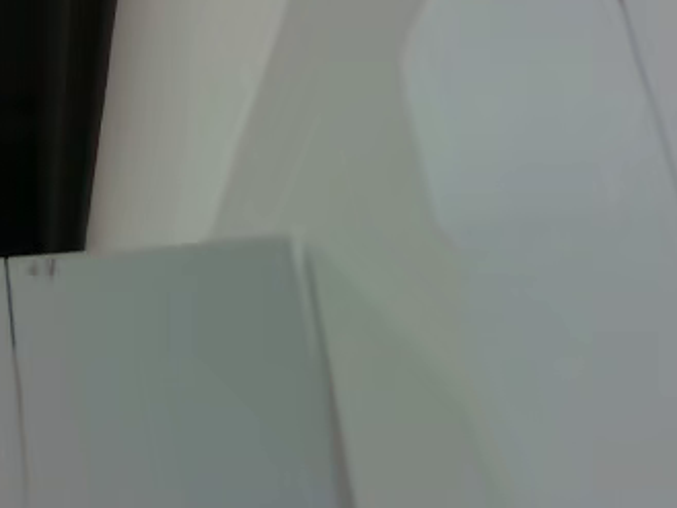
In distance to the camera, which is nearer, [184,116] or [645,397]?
[645,397]

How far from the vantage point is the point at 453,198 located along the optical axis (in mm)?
1029

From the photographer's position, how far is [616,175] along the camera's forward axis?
2.578ft

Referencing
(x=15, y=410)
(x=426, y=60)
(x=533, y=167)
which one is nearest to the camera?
(x=533, y=167)

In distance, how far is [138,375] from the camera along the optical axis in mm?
1406

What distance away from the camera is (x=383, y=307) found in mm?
1210

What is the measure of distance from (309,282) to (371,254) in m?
0.234

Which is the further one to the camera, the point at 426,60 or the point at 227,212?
the point at 227,212

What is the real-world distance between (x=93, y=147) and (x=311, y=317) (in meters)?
1.652

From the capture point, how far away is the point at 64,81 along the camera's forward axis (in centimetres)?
279.0

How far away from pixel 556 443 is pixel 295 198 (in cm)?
65.7

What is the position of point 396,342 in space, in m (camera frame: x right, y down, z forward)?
(0.055, 0.085, 1.186)

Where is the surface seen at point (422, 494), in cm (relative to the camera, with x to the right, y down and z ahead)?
(7.9, 22.4, 114.8)

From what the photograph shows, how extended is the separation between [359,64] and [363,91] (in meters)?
0.028

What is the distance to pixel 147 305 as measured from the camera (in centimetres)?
144.4

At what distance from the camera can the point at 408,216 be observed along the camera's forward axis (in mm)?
1129

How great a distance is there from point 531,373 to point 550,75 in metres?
0.217

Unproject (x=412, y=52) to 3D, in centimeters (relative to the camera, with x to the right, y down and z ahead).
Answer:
(6.4, -17.4, 108.9)

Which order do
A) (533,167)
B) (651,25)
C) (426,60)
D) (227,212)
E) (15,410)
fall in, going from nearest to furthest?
1. (651,25)
2. (533,167)
3. (426,60)
4. (15,410)
5. (227,212)

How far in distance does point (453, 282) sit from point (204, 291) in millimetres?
489

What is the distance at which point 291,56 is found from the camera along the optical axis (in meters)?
1.435

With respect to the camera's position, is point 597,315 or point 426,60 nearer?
point 597,315

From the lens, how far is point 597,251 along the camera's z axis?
2.662ft
